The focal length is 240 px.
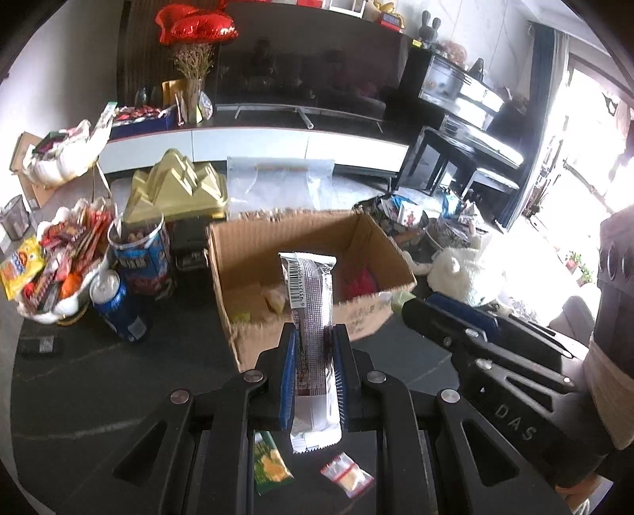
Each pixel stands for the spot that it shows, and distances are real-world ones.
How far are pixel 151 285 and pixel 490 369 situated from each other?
0.412 meters

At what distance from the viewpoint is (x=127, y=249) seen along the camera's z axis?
25.7 centimetres

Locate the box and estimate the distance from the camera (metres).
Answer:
(301, 232), 0.354 metres

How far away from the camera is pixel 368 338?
0.395 m

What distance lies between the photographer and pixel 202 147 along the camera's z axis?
1.092 metres

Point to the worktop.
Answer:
[99,380]

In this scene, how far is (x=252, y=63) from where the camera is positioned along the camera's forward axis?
0.998 meters

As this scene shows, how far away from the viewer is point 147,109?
0.914 meters

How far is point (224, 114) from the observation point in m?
1.188

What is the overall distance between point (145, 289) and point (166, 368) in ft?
0.424

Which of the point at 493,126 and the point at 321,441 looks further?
the point at 493,126

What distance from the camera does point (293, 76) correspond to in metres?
1.126

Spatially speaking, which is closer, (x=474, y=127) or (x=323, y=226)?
(x=323, y=226)

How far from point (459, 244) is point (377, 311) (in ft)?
1.309

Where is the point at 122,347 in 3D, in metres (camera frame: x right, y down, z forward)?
(-0.310, 0.126, 0.288)

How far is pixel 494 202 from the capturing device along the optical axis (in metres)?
1.770

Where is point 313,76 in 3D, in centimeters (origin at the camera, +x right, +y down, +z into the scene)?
(-0.6, -118.1, 114.6)

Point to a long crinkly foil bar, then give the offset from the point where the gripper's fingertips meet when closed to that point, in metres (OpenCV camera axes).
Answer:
(311, 301), offset (-0.001, -0.019, -0.011)

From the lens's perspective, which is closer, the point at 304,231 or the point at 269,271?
the point at 304,231

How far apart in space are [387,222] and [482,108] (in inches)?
71.36
